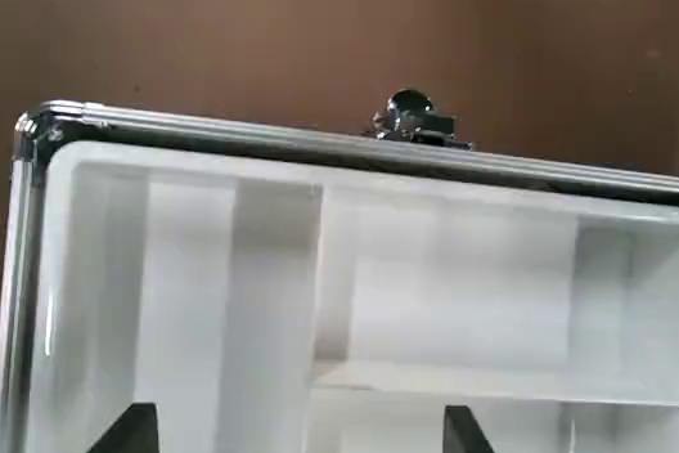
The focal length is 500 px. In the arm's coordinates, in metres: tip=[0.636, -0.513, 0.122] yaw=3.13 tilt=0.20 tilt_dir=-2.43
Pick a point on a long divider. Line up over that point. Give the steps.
Long divider: pixel (310, 411)
Where the gripper would land: (296, 385)
Offset right in the image ~ 0.005 m
Offset up in the image ~ -0.011 m
Image right, in the arm's axes = (cos(yaw), sin(yaw)) = (cos(3.13), sin(3.13)) = (-1.000, 0.012)
Image up, in the arm's axes = (-sin(yaw), cos(yaw)) = (-0.012, -1.000)
Move = offset right * image right + offset up * image up = 0.005 * (-1.000, 0.012) + (-0.011) * (-0.012, -1.000) = (-0.005, 0.011) m
Target = tip + move = (0.636, -0.513) + (-0.005, 0.011) = (0.631, -0.502) m
Distance to move = sqrt((-0.005)**2 + 0.011**2) = 0.012 m
Lined up already (within 0.02 m)? 0.012 < 0.02, so yes
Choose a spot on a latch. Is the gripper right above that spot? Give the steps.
Latch: pixel (416, 121)
Where the gripper would land: (296, 385)
Offset right in the image ~ 0.038 m
Offset up in the image ~ 0.094 m
Image right, in the arm's axes = (cos(yaw), sin(yaw)) = (cos(3.13), sin(3.13)) = (-1.000, 0.012)
Image up, in the arm's axes = (-sin(yaw), cos(yaw)) = (-0.012, -1.000)
Move = offset right * image right + offset up * image up = 0.038 * (-1.000, 0.012) + 0.094 * (-0.012, -1.000) = (-0.039, -0.094) m
Target = tip + move = (0.636, -0.513) + (-0.039, -0.094) = (0.597, -0.607) m
Distance to move = sqrt((-0.039)**2 + (-0.094)**2) = 0.102 m
Lined up (within 0.02 m)? 0.102 >= 0.02, so no
